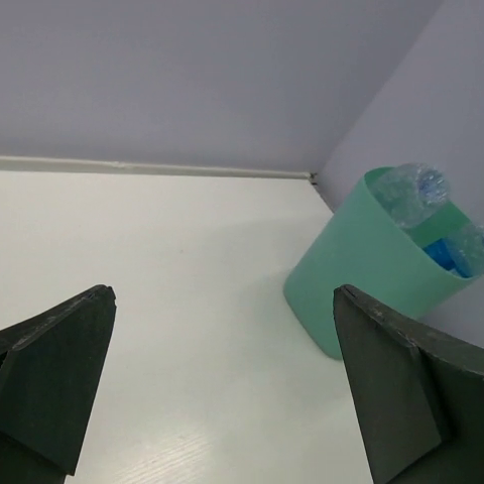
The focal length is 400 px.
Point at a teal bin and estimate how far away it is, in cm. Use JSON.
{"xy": [361, 249], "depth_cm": 55.1}
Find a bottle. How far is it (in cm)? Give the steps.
Location: (412, 191)
Edges: (394, 168), (432, 215)
Size in the image = sqrt((432 - 394)**2 + (215 - 168)**2) = 60 px
Physical size ~ 7.4 cm
Depth = focal length * physical size / size in the image = 400 * 7.4 / 60 = 49.3 cm
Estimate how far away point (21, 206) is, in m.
0.59
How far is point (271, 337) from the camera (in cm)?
63.2
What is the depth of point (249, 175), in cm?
94.2
